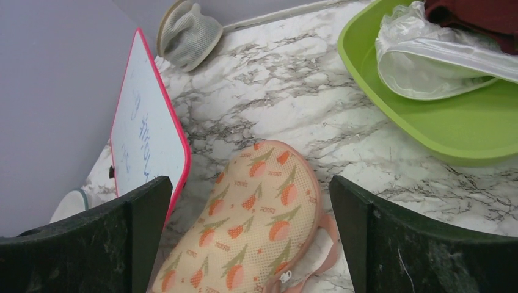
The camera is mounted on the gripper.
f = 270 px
Of the gripper's left or right sides in the wrist camera view, which one lacks the pink edging at column 162, row 88? Return JSON.
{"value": "right"}
Would pushing the pink strap at column 328, row 224 to the right, as seen from the camera, move it toward the pink edging at column 162, row 88? Return JSON.
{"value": "no"}
